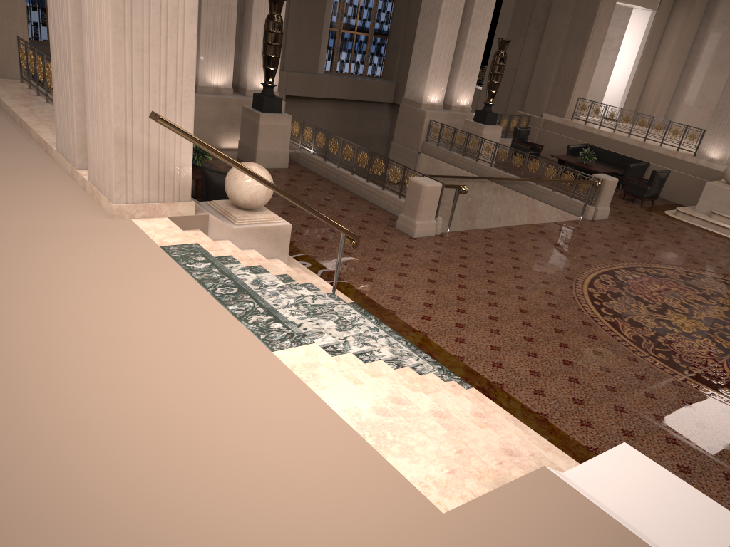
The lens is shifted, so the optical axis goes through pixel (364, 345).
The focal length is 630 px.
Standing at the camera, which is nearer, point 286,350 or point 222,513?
point 222,513

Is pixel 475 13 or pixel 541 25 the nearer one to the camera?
pixel 475 13

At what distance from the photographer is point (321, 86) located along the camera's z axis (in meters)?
20.6

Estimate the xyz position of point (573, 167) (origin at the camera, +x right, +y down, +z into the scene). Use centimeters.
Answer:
(545, -467, 1641)

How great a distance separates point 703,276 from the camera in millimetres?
10324

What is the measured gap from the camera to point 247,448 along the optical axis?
3065 mm

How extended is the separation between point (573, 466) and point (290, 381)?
2435mm

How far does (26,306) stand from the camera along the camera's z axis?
3891 mm

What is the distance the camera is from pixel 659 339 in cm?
769

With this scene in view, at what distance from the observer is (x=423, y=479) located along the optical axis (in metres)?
3.08

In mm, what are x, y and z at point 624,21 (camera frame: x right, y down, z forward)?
(8839, -11080, 21424)

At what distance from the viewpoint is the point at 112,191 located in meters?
5.34

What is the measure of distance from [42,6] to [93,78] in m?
13.7

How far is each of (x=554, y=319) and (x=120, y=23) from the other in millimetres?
5497

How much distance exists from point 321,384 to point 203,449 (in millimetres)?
890

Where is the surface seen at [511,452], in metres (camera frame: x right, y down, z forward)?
(0.95, 0.70, 4.08)

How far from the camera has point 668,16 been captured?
64.1ft

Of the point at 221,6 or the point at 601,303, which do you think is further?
the point at 221,6

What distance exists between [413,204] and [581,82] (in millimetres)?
10870

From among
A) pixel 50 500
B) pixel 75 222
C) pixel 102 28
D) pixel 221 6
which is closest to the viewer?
pixel 50 500

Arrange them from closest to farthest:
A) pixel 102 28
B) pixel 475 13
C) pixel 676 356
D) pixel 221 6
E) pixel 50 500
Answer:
1. pixel 50 500
2. pixel 102 28
3. pixel 676 356
4. pixel 221 6
5. pixel 475 13

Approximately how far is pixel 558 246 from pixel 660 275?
1640mm

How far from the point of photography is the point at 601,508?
10.4 ft
